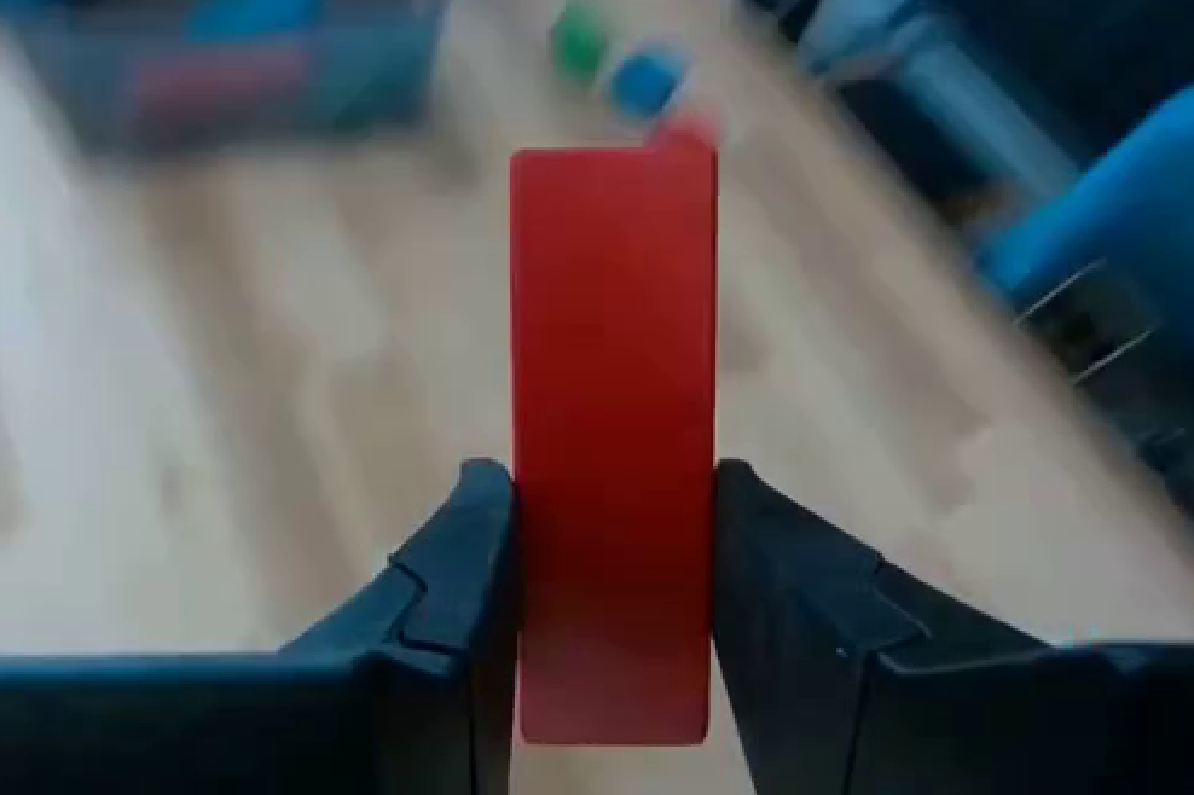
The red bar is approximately 0.9 inches in width.
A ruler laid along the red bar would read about 3.0 inches.
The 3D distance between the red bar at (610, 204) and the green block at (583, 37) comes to 15.6 inches.
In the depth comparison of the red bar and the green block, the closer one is the red bar.
